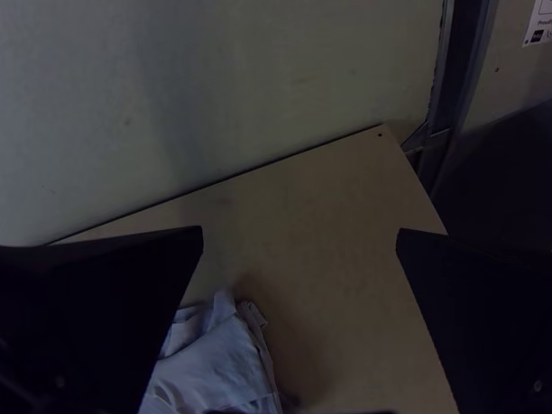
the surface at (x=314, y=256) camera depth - 17.7 in
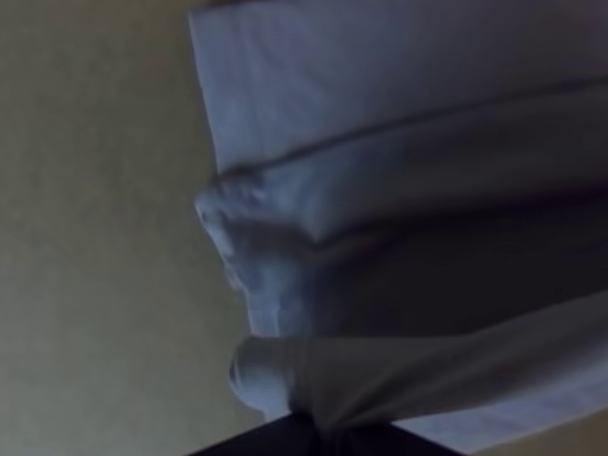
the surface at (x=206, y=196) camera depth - 7.4 in
